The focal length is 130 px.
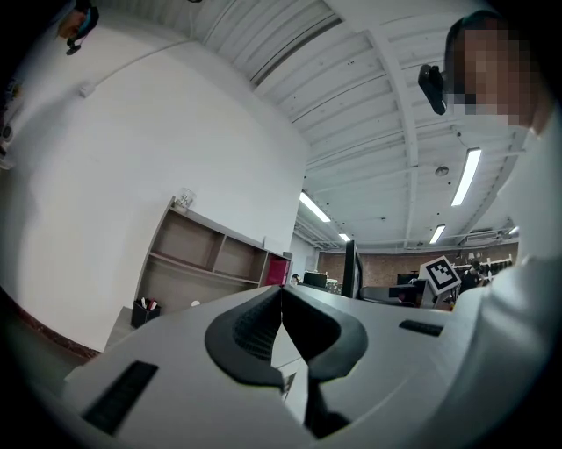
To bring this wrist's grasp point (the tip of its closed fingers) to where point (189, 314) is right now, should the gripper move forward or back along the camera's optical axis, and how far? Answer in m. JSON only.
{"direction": "back", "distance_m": 0.054}

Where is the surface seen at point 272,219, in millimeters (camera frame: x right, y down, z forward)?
(-63, -26, 1087)

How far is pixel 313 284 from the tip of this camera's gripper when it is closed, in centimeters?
319.2

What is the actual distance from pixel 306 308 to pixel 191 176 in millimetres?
846

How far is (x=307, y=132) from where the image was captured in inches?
63.49

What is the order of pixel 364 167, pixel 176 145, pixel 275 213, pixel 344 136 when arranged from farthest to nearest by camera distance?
pixel 364 167
pixel 344 136
pixel 275 213
pixel 176 145

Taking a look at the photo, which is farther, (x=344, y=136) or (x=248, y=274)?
(x=344, y=136)

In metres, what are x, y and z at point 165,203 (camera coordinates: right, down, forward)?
(-0.584, -0.097, 0.549)

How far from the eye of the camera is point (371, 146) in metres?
1.504

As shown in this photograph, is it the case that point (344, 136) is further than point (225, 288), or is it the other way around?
point (344, 136)

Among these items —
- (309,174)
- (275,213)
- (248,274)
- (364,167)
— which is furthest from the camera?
(309,174)

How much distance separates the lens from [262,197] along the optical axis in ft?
3.391

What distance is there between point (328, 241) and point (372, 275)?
7.638ft

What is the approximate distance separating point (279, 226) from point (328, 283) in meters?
2.381

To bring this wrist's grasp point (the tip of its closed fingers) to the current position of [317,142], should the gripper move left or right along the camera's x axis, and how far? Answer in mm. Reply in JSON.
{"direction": "right", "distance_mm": 531}

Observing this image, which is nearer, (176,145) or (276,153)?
(176,145)

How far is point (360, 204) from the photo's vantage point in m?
2.789

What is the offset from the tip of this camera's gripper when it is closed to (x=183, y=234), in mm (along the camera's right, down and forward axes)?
(-521, 10, 505)

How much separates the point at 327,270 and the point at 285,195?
5.041 m

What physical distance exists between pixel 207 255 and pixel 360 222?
393.4 cm

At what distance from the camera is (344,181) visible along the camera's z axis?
2.291 metres

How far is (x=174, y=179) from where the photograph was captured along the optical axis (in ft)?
1.920

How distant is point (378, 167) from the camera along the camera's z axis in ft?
5.824

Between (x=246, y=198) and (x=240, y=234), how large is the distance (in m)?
0.262

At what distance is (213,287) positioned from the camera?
27.13 inches

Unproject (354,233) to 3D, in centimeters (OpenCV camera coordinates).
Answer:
(263.2, 39.0, 435.5)

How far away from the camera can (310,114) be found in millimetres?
1362
